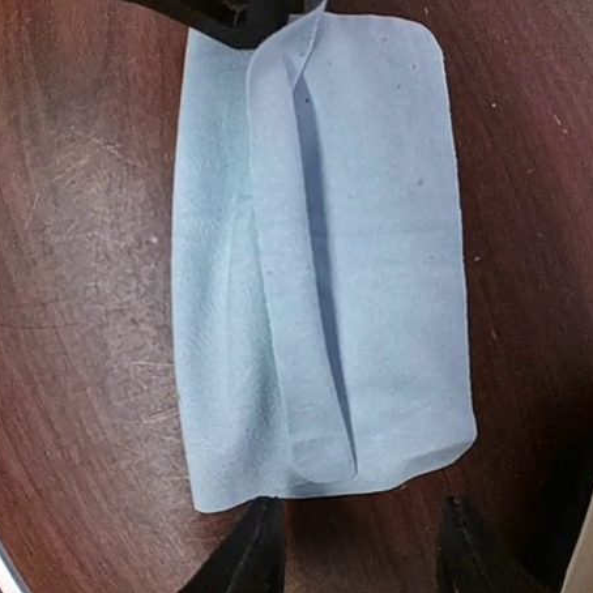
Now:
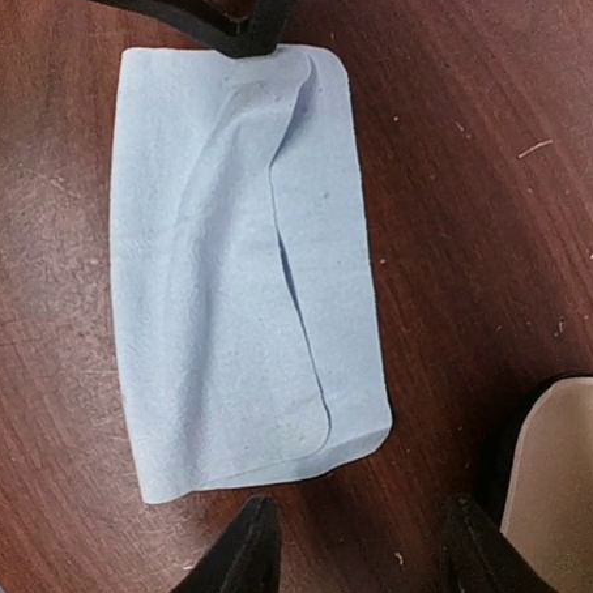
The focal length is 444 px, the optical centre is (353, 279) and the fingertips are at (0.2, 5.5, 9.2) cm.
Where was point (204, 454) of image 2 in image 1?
[268, 461]
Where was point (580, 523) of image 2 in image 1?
out of view
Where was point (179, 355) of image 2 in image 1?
[241, 351]
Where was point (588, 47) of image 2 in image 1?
out of view
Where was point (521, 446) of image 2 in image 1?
out of view
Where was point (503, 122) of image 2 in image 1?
out of view
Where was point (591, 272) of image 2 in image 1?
out of view
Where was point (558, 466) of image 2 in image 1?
out of view
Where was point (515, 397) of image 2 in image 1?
out of view
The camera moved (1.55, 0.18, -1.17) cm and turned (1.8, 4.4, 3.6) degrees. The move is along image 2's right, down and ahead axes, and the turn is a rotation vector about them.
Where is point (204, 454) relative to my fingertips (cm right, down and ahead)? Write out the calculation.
Match in image 1: (268, 461)
Lens distortion: too large to triangulate
Depth ≈ 11.4 cm
Right of the camera ≈ -4.2 cm
Down from the camera ≈ 4.9 cm
Offset = (right, down, depth) − fingertips = (-4.2, 4.9, 11.4) − (0.2, 5.5, 9.2) = (-4.4, -0.6, 2.2) cm
Between the fingers? no
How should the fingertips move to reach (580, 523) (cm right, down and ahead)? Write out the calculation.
Match in image 1: out of view, so can't triangulate
Depth ≈ 12.8 cm
Right of the camera ≈ 8.1 cm
Down from the camera ≈ 8.7 cm
Offset = (right, down, depth) − fingertips = (8.1, 8.7, 12.8) − (0.2, 5.5, 9.2) = (7.9, 3.2, 3.6) cm
Between the fingers? no
